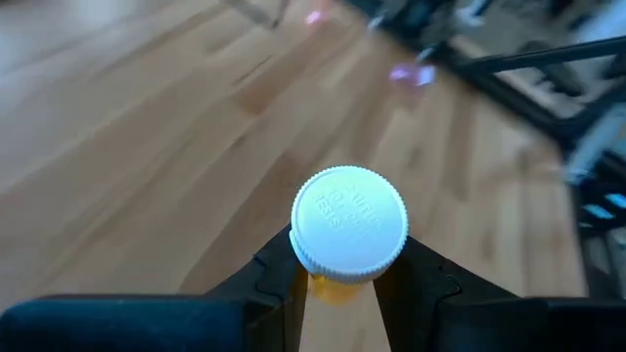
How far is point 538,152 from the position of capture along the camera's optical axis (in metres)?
0.549

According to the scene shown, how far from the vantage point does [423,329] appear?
0.065m

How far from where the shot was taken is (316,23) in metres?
0.502

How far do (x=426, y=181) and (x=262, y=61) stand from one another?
0.838 ft

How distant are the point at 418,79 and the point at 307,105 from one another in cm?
23.1

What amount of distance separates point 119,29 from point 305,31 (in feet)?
0.814

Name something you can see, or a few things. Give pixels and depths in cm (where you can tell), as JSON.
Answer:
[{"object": "white cap", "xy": [349, 232], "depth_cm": 7.2}, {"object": "orange bottle", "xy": [336, 289]}]

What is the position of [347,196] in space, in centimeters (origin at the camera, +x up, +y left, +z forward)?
(-0.4, -0.8, 7.7)

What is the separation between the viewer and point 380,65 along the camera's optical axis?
1.664 ft

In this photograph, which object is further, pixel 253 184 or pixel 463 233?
pixel 463 233

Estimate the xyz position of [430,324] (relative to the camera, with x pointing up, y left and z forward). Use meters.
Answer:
(-0.029, -0.023, 0.062)

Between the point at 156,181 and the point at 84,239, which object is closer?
the point at 84,239

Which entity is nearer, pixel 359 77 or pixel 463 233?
pixel 463 233

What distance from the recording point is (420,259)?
0.243 ft

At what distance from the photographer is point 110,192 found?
244 mm

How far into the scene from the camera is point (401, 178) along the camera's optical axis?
0.378 m

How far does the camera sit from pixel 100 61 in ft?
1.006

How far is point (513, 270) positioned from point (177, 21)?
0.496 metres
